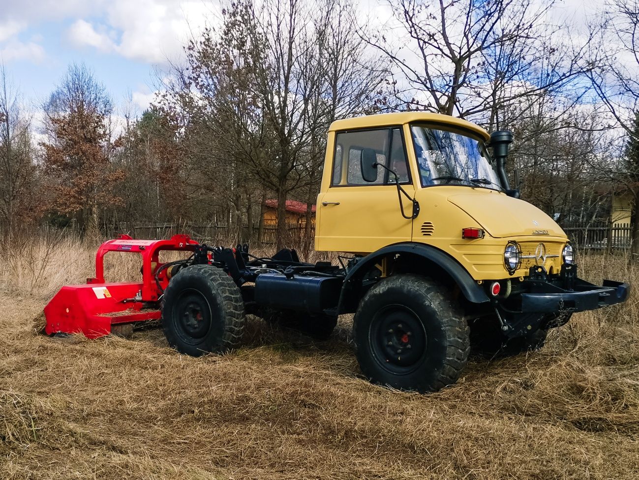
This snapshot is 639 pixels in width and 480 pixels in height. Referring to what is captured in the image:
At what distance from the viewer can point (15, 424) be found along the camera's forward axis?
3.72 meters

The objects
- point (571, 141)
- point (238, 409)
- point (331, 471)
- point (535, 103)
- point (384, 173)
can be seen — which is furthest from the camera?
point (571, 141)

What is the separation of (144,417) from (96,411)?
0.40 m

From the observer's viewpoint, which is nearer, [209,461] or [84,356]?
[209,461]

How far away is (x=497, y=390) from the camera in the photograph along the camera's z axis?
4.61m

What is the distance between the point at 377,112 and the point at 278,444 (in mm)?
8471

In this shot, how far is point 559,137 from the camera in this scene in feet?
40.1

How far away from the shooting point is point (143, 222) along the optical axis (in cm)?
2600

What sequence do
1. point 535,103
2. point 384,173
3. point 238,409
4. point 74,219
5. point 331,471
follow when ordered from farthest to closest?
point 74,219, point 535,103, point 384,173, point 238,409, point 331,471

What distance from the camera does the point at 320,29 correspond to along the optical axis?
39.4 feet

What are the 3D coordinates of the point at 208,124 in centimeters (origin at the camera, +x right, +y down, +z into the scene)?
(-259, -269, 1295)

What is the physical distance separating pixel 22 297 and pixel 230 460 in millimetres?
8995

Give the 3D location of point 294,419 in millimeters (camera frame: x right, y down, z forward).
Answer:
(-184, 1343, 4141)

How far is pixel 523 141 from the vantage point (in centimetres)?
1026

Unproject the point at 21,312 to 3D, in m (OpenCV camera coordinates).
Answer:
(-4.79, 1.16, 8.91)

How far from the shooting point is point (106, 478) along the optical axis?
10.3 feet

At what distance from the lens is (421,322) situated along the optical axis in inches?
183

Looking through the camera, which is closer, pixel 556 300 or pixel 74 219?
pixel 556 300

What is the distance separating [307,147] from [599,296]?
30.5ft

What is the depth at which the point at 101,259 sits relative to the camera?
304 inches

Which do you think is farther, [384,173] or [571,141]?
[571,141]

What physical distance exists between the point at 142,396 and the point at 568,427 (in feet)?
11.1

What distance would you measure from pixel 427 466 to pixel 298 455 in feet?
2.65
